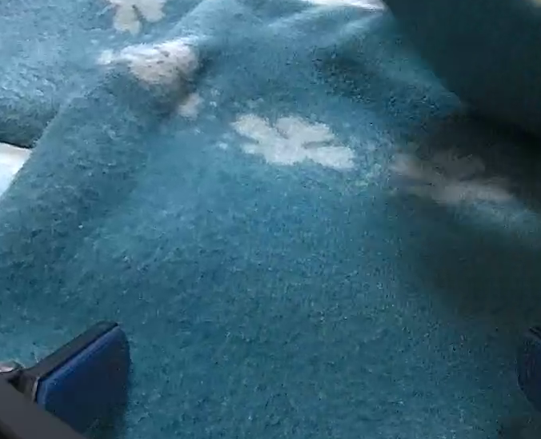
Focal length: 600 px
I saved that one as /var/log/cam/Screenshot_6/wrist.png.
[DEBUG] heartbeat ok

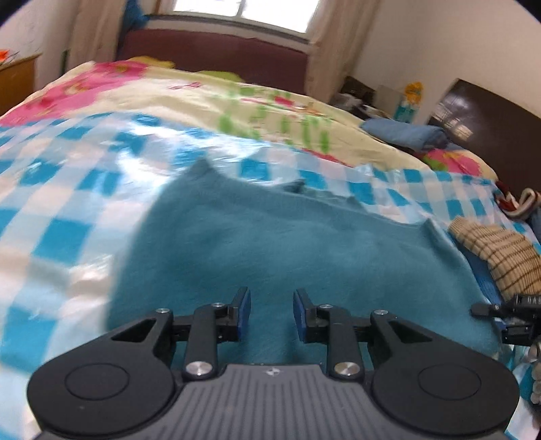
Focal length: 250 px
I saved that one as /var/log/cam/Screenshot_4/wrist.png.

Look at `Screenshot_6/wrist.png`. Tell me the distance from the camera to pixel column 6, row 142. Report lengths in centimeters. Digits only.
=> 22.8
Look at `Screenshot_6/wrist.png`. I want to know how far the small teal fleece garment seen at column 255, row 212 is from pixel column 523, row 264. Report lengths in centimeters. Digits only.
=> 9.8
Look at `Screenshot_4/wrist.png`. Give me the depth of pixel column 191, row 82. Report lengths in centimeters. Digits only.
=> 82.5
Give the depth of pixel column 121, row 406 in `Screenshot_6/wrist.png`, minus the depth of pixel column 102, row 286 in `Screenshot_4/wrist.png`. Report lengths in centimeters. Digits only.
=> -3.4
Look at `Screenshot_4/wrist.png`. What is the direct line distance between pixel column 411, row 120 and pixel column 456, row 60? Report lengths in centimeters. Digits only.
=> 62.5
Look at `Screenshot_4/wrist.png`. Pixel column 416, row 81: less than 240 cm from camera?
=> yes
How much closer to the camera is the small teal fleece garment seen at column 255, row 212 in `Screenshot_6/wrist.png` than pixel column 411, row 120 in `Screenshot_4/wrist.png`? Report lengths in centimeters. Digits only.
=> 134.3
